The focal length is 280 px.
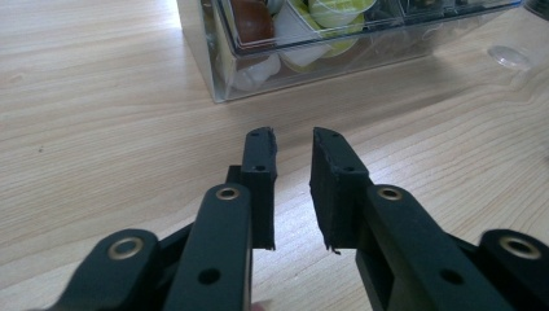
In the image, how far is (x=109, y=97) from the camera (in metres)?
0.240

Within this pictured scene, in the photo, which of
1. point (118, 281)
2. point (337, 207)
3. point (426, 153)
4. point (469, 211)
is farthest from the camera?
point (426, 153)

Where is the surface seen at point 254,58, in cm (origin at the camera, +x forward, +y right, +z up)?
(17.6, -1.3, 6.1)

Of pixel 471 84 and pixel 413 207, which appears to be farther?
pixel 471 84

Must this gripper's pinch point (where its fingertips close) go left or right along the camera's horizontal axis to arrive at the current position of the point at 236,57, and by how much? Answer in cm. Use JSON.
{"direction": "left", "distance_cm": 2.7}

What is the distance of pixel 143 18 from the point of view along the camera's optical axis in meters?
0.312

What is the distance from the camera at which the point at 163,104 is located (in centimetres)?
24.1

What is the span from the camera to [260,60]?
7.21 inches

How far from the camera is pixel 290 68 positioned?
22.1cm

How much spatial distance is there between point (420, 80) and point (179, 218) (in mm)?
268

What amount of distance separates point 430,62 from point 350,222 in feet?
0.991

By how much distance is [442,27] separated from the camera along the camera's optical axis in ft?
0.798

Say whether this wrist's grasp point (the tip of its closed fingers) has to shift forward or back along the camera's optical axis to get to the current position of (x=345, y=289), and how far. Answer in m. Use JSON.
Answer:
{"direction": "forward", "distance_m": 0.061}

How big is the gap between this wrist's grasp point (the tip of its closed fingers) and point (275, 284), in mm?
101

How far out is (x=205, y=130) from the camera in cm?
22.9

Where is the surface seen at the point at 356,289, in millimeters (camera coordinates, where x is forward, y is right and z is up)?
(169, 50, -81)

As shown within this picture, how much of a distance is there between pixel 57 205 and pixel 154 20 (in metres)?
0.225

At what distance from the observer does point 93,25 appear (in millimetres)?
297

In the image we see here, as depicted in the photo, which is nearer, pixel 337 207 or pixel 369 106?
pixel 337 207

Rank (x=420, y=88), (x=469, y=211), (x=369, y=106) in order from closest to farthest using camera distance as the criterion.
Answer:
(x=469, y=211)
(x=369, y=106)
(x=420, y=88)

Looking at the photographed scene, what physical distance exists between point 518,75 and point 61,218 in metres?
0.451

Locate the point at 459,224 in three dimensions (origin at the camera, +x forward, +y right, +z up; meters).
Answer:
(0.200, 0.132, -0.049)

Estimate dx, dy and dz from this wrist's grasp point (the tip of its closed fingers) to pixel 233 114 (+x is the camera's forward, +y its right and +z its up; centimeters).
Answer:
(13.3, -4.0, 3.1)

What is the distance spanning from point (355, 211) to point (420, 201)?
154 millimetres

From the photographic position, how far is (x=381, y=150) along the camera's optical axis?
0.763ft

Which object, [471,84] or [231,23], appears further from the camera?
[471,84]

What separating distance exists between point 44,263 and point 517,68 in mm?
473
